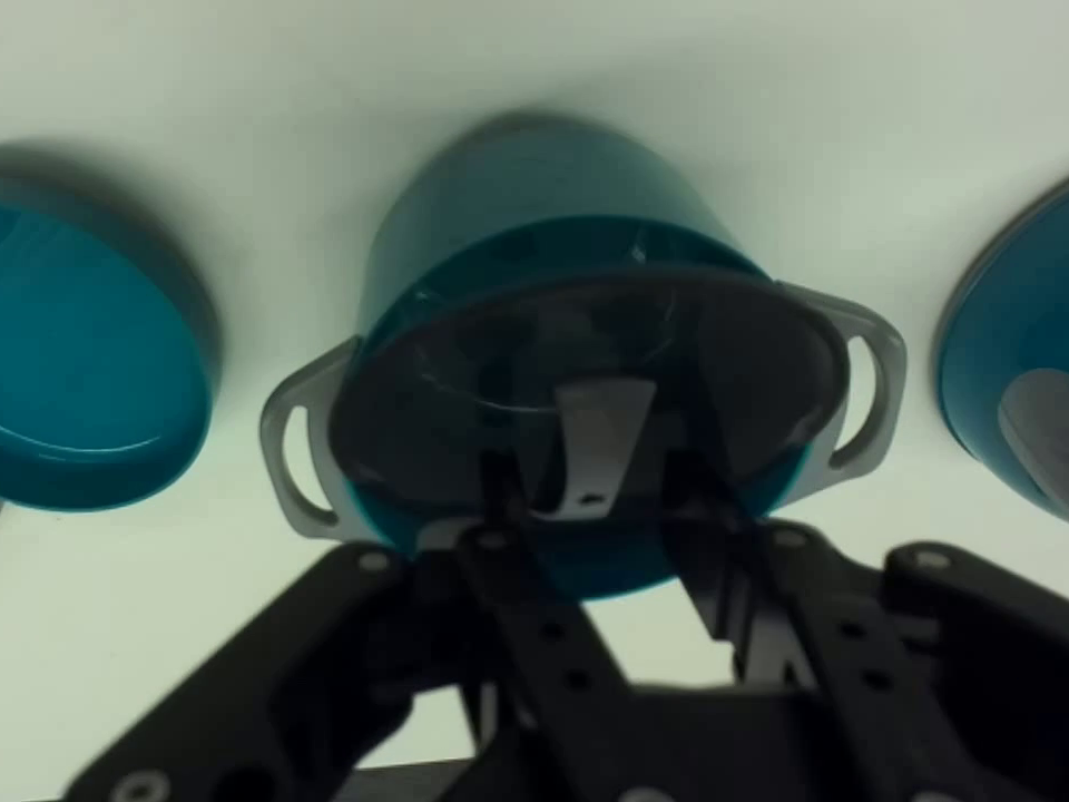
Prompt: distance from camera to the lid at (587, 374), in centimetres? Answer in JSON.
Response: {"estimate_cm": 16.5}

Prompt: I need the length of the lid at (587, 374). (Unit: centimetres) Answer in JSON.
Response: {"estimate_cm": 10.9}

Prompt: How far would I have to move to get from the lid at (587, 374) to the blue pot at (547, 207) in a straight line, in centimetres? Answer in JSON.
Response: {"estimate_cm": 3.6}

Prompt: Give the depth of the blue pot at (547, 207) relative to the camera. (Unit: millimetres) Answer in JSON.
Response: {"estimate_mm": 169}

